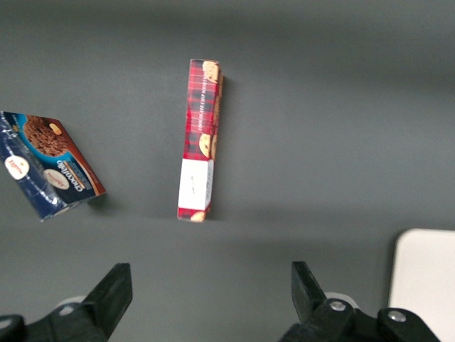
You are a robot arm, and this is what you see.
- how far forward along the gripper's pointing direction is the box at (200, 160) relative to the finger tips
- 0.240m along the approach axis.
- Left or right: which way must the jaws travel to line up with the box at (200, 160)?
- It's left for the box at (200, 160).
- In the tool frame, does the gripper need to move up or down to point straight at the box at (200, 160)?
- It's up in the gripper's frame.
